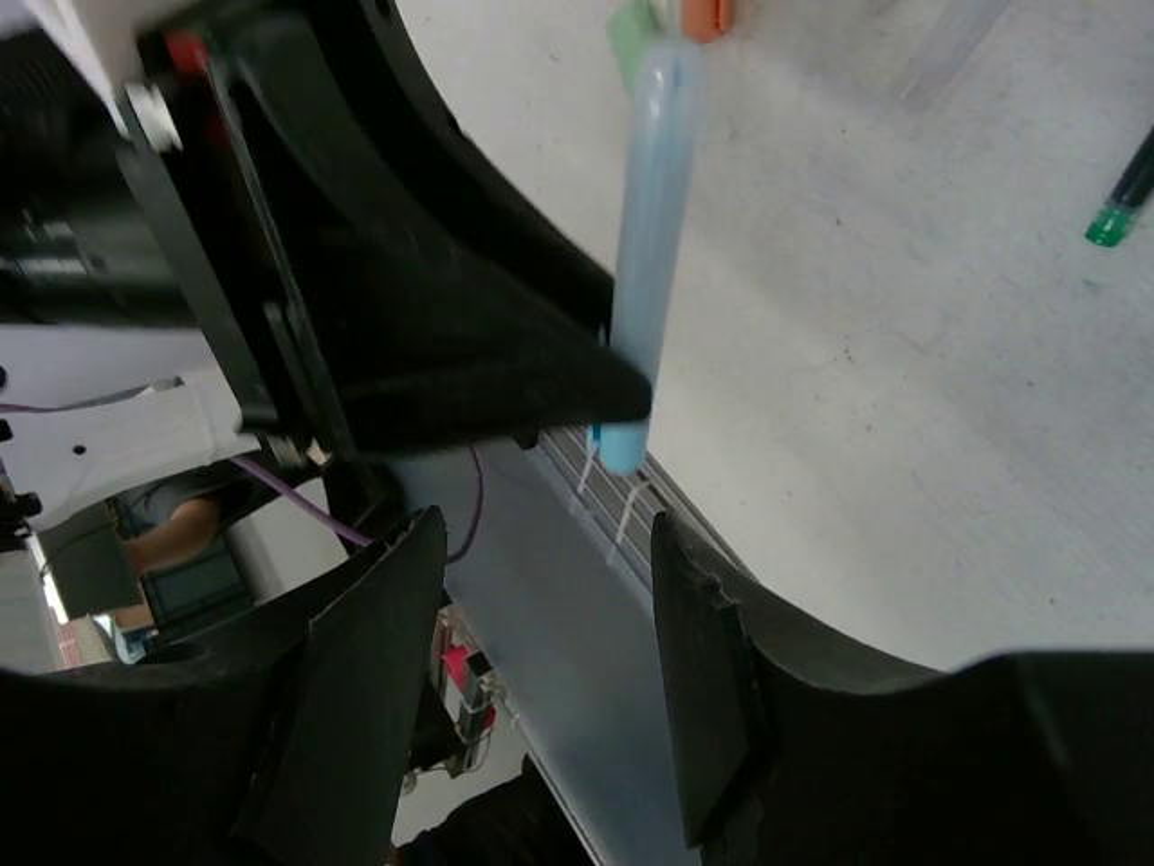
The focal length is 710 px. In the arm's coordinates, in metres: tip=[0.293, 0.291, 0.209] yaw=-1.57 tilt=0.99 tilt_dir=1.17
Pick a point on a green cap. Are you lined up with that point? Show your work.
Green cap: pixel (1115, 221)
Going straight down, the gripper lands at: (1013, 322)
Offset right in the picture ≈ 0.020 m
Offset up in the picture ≈ 0.041 m
Picture right, in the arm's axes = (cos(yaw), sin(yaw)) = (cos(-1.57), sin(-1.57)) = (0.001, -1.000)
Picture up, in the arm's axes = (-sin(yaw), cos(yaw)) = (1.000, 0.001)
Move = offset right * picture right + offset up * picture up = 0.020 * (0.001, -1.000) + 0.041 * (1.000, 0.001) = (0.041, -0.020) m
Goal = tip + move = (0.293, 0.291) + (0.041, -0.020) = (0.334, 0.271) m
Distance to move = sqrt(0.041^2 + (-0.020)^2) = 0.046 m
Lined up (within 0.02 m)? 0.046 >= 0.02, so no
